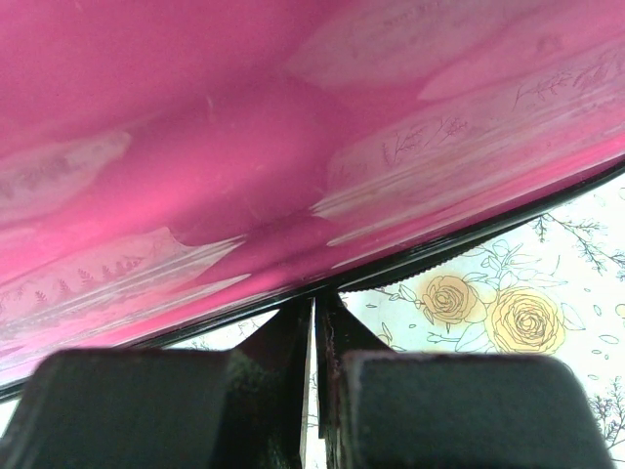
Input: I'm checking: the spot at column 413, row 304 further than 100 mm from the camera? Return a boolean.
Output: true
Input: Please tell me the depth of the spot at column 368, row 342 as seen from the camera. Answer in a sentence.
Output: The camera is 85 mm from the spot at column 368, row 342.
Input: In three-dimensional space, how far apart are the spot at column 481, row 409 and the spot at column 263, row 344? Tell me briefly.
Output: About 59 mm apart.
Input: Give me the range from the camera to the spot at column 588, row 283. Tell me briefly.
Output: Roughly 202 mm.
